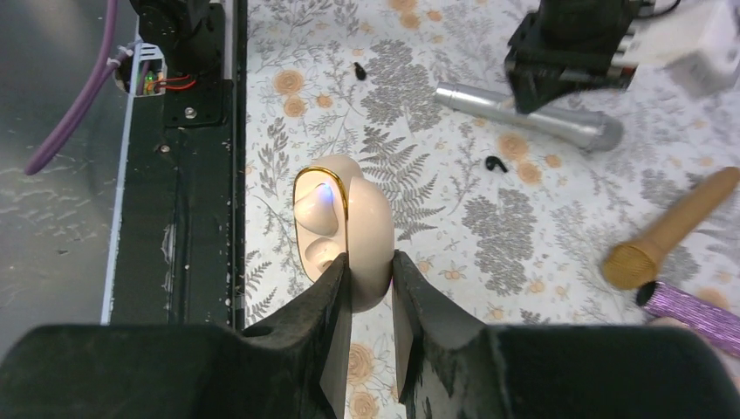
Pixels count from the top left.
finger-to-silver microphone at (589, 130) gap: 41.8cm.
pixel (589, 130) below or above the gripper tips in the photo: Above.
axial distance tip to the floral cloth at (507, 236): 18.2cm.
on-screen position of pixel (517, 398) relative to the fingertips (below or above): Below.
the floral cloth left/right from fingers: 15.7cm to the right.
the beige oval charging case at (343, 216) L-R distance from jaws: 1.0cm to the left.
